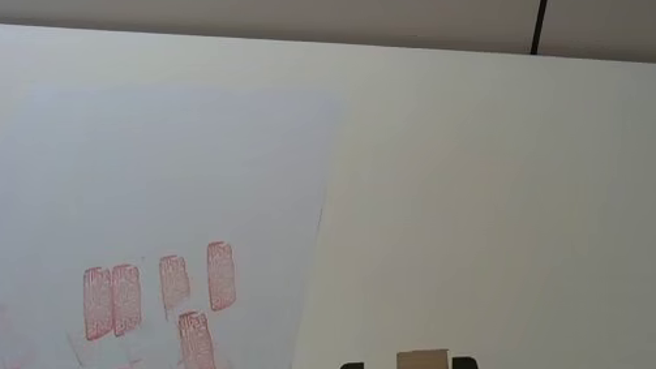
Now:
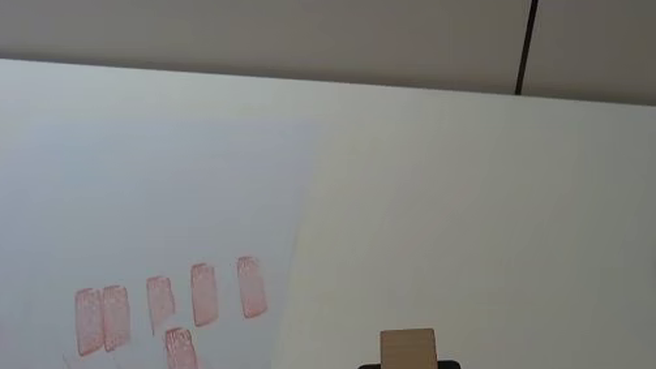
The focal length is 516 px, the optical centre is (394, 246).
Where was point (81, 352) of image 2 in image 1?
[89, 336]
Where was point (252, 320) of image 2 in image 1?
[266, 303]
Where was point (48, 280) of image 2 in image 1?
[52, 264]
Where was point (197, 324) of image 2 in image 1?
[213, 308]
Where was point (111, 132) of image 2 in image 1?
[114, 109]
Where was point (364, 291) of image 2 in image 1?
[383, 272]
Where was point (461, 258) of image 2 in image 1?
[485, 237]
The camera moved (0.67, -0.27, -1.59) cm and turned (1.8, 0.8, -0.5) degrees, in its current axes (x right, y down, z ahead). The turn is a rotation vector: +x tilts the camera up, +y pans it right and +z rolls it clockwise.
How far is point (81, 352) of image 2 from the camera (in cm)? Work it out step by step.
In image 1: (89, 336)
Lens distortion: small
Without the rotation = (89, 336) rotated by (-1.8, -0.8, 0.5) degrees = (76, 351)
Shift in x = 76 - 81 = -5 px, too small to triangulate
Estimated depth ~ 24.9 cm
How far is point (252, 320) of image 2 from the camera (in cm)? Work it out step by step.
In image 1: (266, 303)
Lens distortion: small
Without the rotation = (266, 303) rotated by (-1.8, -0.8, 0.5) degrees = (257, 319)
Shift in x = 257 - 252 = 5 px, too small to triangulate
Estimated depth ~ 26.1 cm
